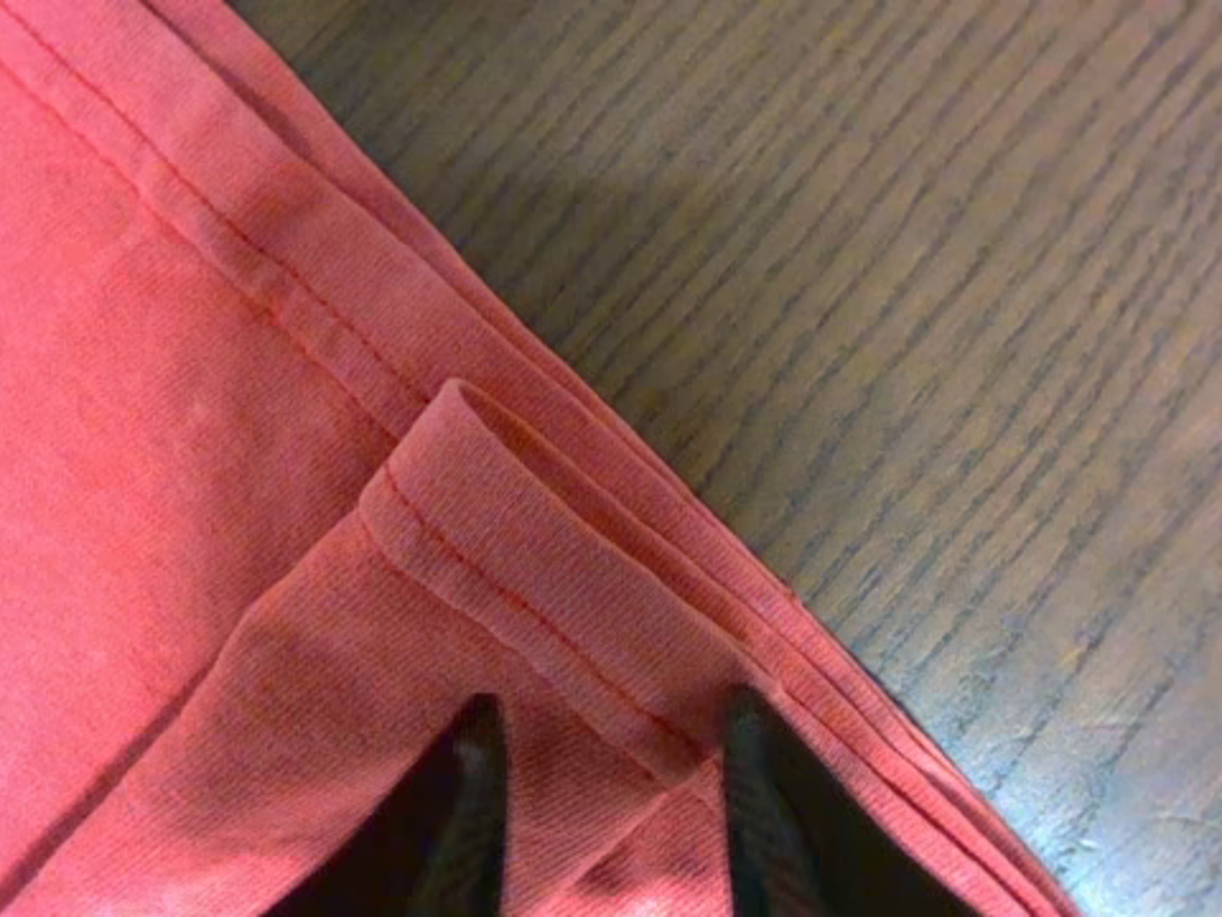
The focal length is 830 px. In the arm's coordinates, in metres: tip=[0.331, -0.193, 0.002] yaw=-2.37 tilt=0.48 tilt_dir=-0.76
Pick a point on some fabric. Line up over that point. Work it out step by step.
Fabric: pixel (235, 508)
Where the gripper would land: (608, 735)
Offset right in the picture ~ -0.051 m
Offset up in the picture ~ 0.028 m
Picture right, in the arm's axes = (cos(yaw), sin(yaw)) = (cos(-2.37), sin(-2.37)) = (-0.717, -0.697)
Picture up, in the arm's axes = (-sin(yaw), cos(yaw)) = (0.697, -0.717)
Move = offset right * picture right + offset up * picture up = -0.051 * (-0.717, -0.697) + 0.028 * (0.697, -0.717) = (0.056, 0.015) m
Target = tip + move = (0.331, -0.193) + (0.056, 0.015) = (0.387, -0.178) m
Distance to move = sqrt(0.056**2 + 0.015**2) = 0.058 m
Lined up already (within 0.02 m)? 0.058 >= 0.02, so no
